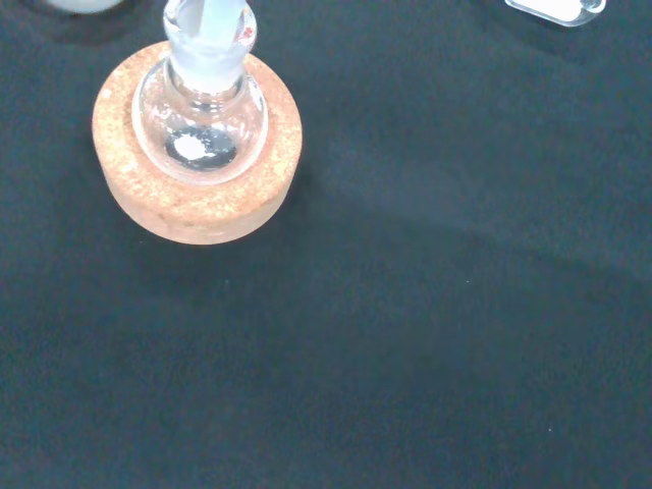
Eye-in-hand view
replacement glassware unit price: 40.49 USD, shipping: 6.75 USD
Kindly provide the distance between the flask @ 201,125 and the point @ 210,22. (Unit: inches) Leave out the unit. 1.7
What's the camera's distance to the flask @ 201,125 (inches)? Leave out the unit. 8.8
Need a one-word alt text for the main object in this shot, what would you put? Flask
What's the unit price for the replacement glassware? 40.49 USD
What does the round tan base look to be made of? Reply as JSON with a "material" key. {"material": "cork"}
Quick one: depth of the spot at 571,464 (inches)? Leave out the unit. 10.1
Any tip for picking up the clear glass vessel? Grip gently, keep it upright
